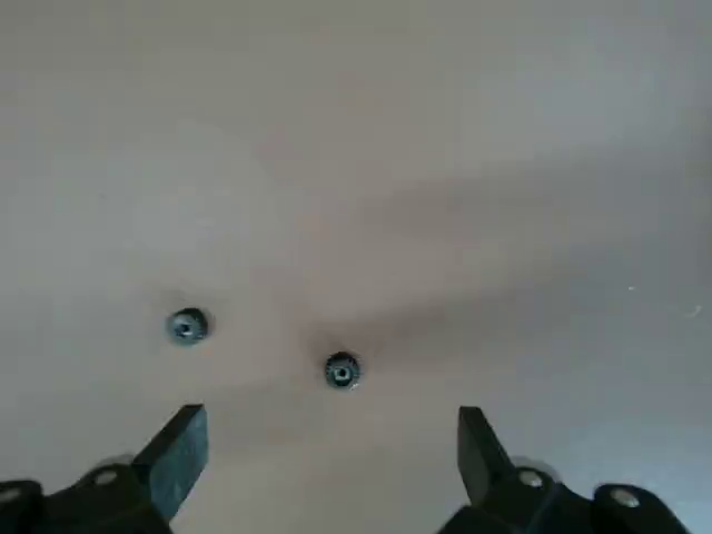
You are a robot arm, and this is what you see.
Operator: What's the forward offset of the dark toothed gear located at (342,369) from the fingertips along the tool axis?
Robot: 4.1 in forward.
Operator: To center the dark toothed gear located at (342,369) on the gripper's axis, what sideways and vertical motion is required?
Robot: 0.1 in left; 0.9 in down.
